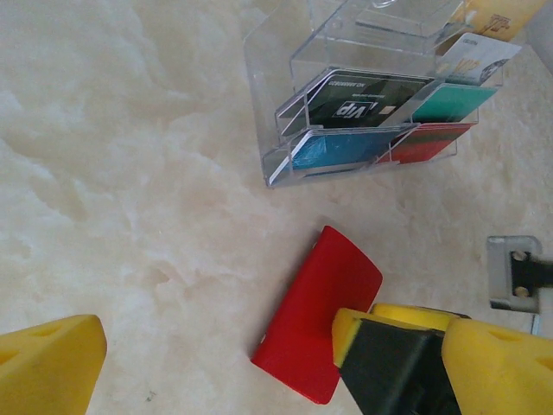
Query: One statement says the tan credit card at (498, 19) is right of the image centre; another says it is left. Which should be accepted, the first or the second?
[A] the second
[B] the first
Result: B
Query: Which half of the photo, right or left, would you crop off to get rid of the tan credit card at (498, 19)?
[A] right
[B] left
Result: A
